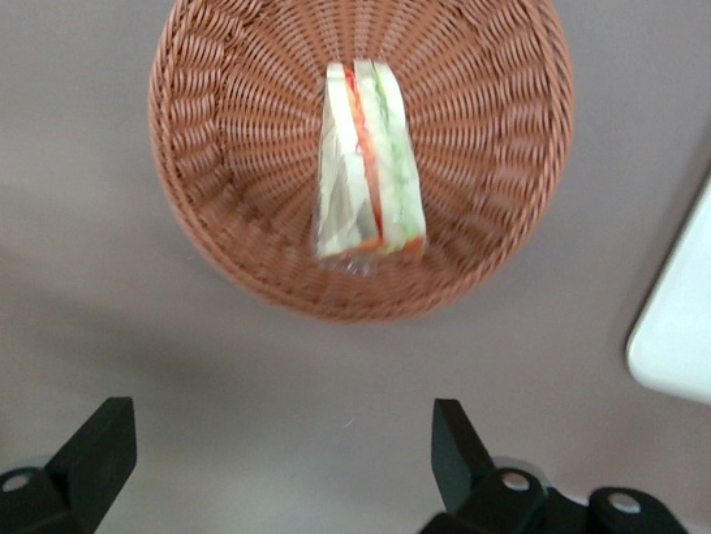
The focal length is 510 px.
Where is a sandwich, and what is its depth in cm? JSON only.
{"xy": [367, 166], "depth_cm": 31.2}
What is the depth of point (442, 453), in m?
0.14
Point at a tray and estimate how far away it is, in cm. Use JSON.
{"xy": [698, 330], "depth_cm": 42.5}
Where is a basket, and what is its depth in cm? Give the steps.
Location: (203, 185)
Opposite edges: (150, 123), (572, 123)
Apparent span = 572 − 150 = 422 px
Actual span ≈ 29.2 cm
Depth = focal length × actual span / apparent span = 510 × 29.2 / 422 = 35.3 cm
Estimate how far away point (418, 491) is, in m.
0.51
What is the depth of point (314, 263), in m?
0.41
